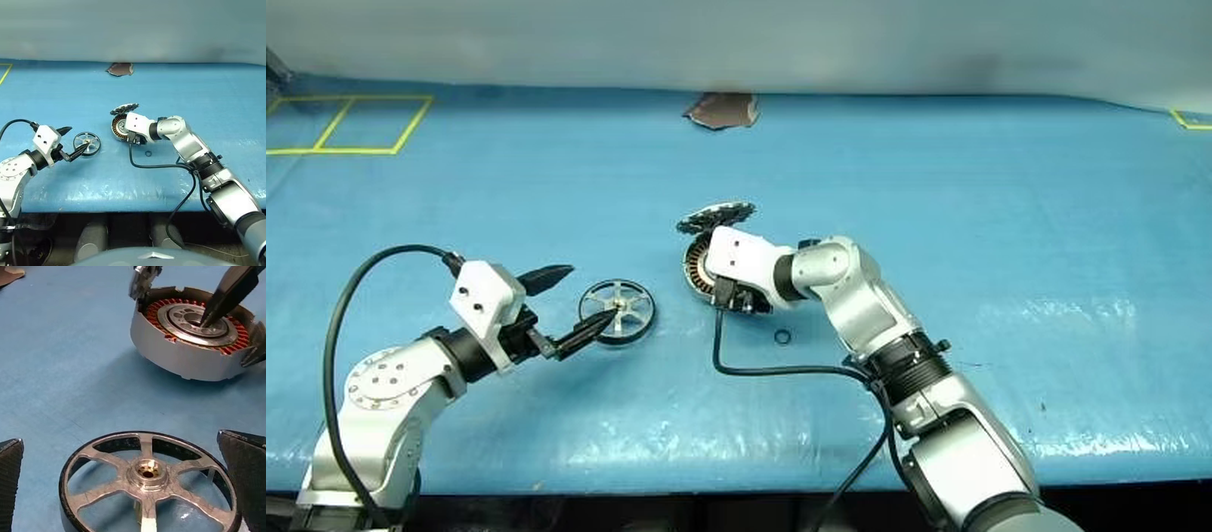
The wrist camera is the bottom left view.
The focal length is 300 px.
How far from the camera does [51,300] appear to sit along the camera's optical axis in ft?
1.244

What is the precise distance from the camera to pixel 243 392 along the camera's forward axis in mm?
247

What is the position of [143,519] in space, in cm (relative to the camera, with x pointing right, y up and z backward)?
(0.4, -5.1, -12.6)

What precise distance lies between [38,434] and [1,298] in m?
0.269

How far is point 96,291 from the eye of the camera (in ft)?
1.255

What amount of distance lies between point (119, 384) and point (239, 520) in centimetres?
14.9

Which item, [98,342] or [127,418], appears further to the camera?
[98,342]

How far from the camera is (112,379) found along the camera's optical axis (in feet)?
0.850

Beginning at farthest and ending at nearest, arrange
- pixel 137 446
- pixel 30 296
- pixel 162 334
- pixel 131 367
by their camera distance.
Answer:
pixel 30 296, pixel 131 367, pixel 162 334, pixel 137 446

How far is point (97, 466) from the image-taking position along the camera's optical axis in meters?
0.177

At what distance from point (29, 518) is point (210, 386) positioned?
169mm

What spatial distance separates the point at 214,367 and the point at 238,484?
0.448ft

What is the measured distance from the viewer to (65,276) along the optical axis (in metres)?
0.430

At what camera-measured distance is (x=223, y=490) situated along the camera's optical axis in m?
0.154

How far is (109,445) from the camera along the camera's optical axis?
16.9cm

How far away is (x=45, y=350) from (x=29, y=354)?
0.018m

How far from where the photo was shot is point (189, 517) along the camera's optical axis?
166 millimetres

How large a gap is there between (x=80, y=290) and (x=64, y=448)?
0.257m

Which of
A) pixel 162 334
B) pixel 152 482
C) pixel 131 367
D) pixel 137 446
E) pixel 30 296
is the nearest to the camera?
pixel 152 482

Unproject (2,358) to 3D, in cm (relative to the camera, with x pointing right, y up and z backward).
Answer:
(-13.4, 4.2, -29.4)

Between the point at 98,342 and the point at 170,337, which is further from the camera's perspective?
the point at 98,342

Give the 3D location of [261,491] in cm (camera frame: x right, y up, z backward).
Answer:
(3.5, -2.5, -8.5)

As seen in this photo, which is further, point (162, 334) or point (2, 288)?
point (2, 288)
